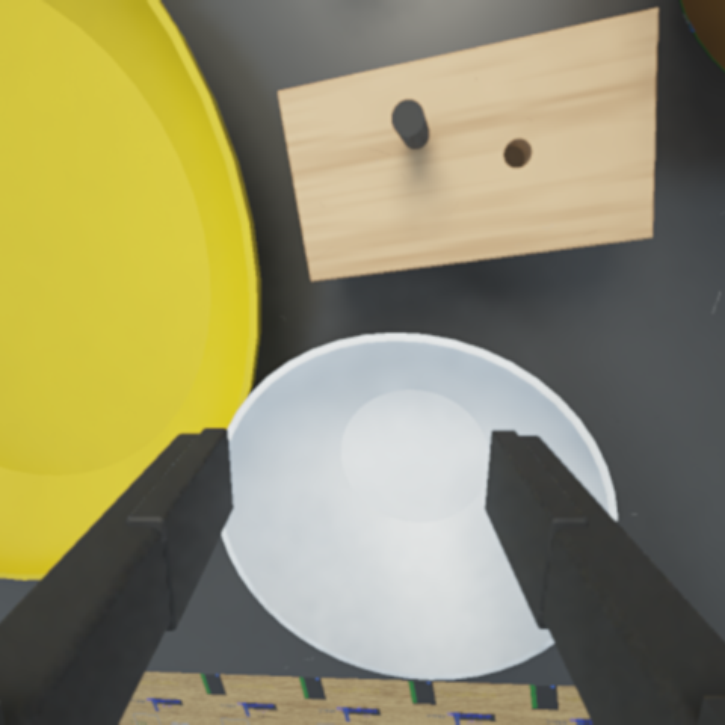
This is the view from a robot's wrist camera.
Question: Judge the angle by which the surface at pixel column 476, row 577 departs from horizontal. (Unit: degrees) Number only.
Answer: 51

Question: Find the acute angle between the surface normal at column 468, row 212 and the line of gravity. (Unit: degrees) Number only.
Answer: 0

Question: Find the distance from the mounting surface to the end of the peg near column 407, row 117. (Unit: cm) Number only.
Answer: 2.3

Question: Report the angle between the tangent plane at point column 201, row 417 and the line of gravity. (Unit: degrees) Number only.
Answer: 56

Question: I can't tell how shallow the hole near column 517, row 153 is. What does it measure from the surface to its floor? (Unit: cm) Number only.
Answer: 1.5

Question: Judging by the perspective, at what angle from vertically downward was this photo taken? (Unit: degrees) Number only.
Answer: 21

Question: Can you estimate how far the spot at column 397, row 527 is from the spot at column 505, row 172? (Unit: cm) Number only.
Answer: 14.9

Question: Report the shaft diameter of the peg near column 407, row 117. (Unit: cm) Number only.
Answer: 0.8

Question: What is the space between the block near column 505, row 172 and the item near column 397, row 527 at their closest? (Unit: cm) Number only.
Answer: 1.9

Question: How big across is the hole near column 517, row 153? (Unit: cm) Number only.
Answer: 0.8

